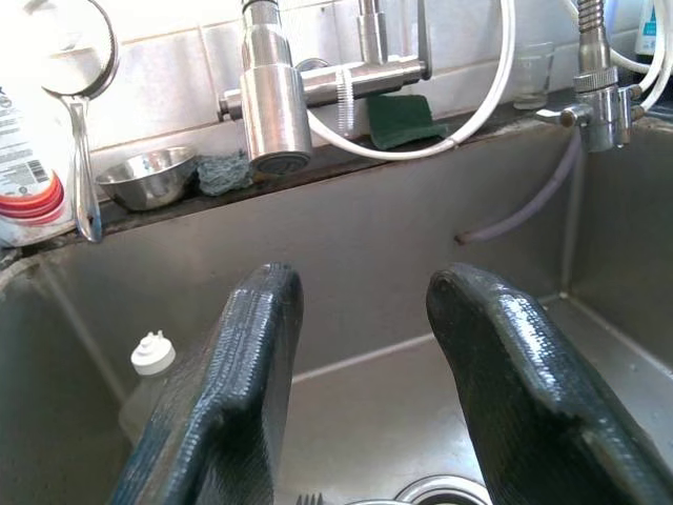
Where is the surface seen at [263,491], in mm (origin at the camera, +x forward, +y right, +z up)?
(66, -12, -39)

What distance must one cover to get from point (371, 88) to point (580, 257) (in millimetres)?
291

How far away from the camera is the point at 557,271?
47.7 cm

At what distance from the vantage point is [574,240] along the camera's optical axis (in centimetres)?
45.1

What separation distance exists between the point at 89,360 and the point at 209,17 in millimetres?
315

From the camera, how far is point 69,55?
1.069 feet

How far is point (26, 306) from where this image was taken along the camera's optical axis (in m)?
0.31

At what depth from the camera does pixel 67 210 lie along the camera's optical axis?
0.33 m

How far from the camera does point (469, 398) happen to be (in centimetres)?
8.1

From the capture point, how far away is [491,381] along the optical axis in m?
0.07

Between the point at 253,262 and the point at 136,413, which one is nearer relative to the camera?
the point at 136,413

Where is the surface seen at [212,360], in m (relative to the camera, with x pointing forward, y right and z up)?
(0.061, -0.018, -0.017)

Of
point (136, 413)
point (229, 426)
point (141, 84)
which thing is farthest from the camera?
point (141, 84)

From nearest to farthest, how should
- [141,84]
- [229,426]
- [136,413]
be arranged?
[229,426] < [136,413] < [141,84]

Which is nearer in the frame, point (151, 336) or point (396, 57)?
point (151, 336)

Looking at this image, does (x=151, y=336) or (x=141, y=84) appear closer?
(x=151, y=336)

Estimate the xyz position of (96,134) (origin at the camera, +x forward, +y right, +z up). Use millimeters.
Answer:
(359, -209, 98)

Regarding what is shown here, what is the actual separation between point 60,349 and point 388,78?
1.147 feet

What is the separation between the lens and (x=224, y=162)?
365 millimetres

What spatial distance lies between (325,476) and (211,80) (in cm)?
36.2

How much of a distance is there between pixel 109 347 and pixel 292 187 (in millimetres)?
220

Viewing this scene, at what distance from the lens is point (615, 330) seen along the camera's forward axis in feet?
1.41

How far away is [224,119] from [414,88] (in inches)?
7.35
